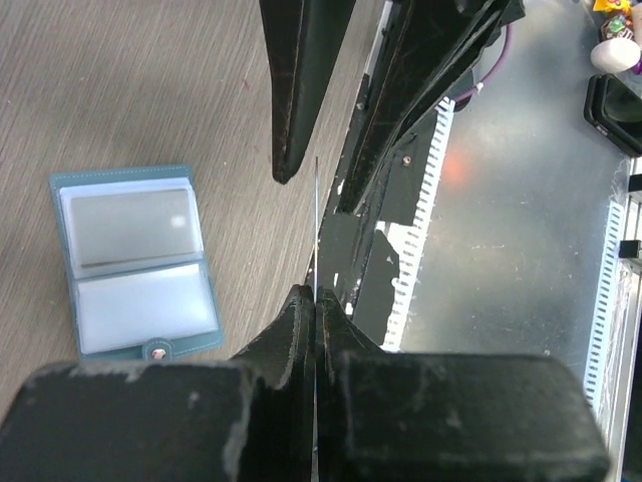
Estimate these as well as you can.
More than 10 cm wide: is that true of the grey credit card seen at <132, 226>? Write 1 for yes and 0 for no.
0
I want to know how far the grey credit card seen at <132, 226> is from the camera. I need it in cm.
I'd say 30.9 cm.
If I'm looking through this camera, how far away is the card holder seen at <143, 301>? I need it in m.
Depth: 0.300 m.
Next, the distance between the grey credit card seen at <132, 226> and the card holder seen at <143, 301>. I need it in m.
0.060 m
